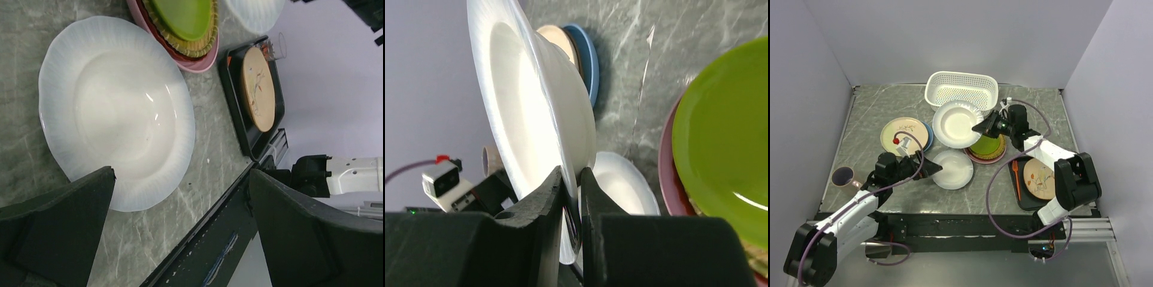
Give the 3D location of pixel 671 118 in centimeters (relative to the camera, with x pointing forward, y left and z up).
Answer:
(23.7, -9.1, 2.5)

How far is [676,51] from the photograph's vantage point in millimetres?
259

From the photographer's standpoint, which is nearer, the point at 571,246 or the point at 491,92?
the point at 571,246

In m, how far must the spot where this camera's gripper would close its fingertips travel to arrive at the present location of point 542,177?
0.097

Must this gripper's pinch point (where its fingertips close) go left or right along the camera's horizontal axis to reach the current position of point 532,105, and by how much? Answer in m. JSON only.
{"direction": "left", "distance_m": 0.044}

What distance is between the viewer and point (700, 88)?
0.651 feet

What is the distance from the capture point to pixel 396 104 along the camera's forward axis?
1.991 ft

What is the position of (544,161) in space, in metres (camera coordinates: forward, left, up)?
(0.240, 0.037, -0.019)

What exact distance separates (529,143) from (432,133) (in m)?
0.555

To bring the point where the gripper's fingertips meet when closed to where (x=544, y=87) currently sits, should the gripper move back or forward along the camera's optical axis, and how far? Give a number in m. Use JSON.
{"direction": "back", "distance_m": 0.044}

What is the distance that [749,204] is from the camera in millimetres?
185

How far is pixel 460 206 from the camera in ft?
1.153

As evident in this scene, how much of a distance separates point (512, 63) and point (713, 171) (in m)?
0.204

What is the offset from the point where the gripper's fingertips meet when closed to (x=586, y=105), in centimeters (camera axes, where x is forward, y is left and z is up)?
(0.4, -0.9, 4.2)

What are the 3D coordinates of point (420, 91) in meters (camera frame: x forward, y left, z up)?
(0.626, 0.431, 0.138)

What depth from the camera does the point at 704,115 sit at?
0.669ft

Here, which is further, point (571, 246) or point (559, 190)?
point (571, 246)

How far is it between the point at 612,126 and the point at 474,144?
1.761 feet

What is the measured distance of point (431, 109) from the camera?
64.9cm

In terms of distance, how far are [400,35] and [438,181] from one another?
476 mm

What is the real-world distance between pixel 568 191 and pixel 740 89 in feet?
0.521

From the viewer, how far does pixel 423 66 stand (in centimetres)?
61.3

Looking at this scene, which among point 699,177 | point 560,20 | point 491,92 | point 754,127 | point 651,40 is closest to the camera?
point 754,127

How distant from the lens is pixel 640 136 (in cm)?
31.0

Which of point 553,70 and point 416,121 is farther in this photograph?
point 416,121

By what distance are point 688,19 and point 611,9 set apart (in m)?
0.139

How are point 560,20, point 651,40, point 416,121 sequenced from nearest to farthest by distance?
point 651,40, point 560,20, point 416,121
